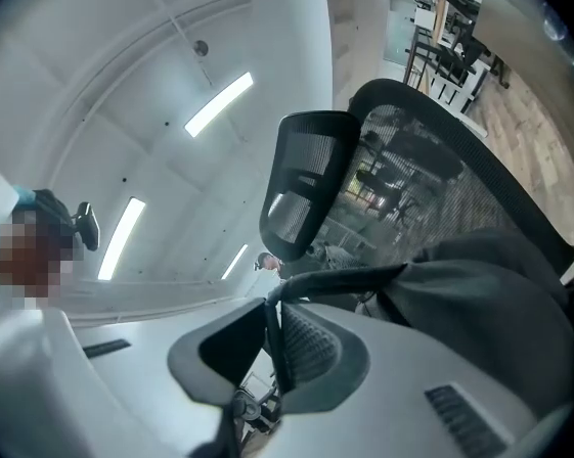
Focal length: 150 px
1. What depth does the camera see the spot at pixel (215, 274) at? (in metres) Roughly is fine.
Estimated at 4.86 m.
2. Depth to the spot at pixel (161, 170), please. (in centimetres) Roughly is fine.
Roughly 206 cm from the viewpoint.
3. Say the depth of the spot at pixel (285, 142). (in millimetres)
The camera is 309 mm from the spot at pixel (285, 142).
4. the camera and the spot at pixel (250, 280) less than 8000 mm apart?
yes
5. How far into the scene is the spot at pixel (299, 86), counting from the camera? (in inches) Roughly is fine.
Its depth is about 98 in.
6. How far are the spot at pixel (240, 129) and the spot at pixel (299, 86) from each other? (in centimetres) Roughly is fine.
They're about 156 cm apart.
